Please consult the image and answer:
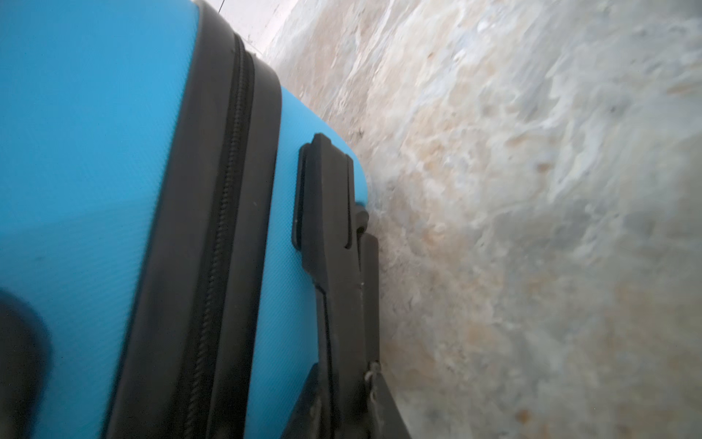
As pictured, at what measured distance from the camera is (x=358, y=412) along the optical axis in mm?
69

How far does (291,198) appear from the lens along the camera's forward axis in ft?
0.323

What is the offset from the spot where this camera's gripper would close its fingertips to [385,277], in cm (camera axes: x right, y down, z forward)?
(3.0, -2.5, 5.9)

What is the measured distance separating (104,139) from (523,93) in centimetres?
16.4

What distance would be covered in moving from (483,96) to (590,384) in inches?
5.01

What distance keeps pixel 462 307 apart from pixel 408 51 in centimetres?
16.8

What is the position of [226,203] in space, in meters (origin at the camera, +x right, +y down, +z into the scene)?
(-0.036, -0.009, 0.079)

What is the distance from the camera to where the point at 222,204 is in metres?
0.078

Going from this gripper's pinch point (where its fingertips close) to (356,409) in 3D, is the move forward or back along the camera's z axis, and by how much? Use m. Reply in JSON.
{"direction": "back", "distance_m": 0.024}

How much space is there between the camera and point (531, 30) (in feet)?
0.399

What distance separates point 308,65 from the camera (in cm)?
29.3

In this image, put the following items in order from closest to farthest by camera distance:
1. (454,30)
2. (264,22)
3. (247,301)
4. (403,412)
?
1. (247,301)
2. (403,412)
3. (454,30)
4. (264,22)

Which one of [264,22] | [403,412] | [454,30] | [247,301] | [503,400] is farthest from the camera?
[264,22]

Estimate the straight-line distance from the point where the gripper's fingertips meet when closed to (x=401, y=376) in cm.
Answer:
5.6

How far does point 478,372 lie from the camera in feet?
0.355

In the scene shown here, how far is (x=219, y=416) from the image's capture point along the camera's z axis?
68mm

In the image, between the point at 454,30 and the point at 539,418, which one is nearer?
the point at 539,418

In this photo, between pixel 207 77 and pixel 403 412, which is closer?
pixel 207 77

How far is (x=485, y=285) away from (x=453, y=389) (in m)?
0.047

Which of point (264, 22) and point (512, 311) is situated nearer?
point (512, 311)

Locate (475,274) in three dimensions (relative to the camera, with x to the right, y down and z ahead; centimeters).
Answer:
(6.5, 1.8, 11.7)

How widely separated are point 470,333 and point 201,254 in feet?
0.379

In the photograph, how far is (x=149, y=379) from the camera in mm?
60

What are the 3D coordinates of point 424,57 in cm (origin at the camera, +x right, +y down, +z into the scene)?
(5.8, -11.2, 16.7)

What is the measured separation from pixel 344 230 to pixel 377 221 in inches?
3.14

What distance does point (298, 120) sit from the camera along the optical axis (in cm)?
11.0

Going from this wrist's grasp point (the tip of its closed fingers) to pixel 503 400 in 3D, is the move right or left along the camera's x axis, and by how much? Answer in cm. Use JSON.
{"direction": "right", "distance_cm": 6.8}
